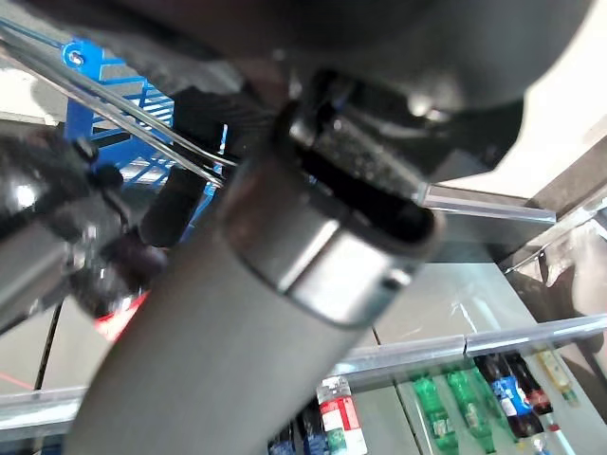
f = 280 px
Checking: how far is the spot at pixel (82,323) from my camera right now, in cm? Round it. Somewhere near 59 cm.
Checking: how far is the spot at pixel (542,402) from my camera right now, in cm? Round it. Somewhere near 78 cm.
Checking: how far is the spot at pixel (438,262) from my camera right now, in cm? Round it. Somewhere near 108 cm.
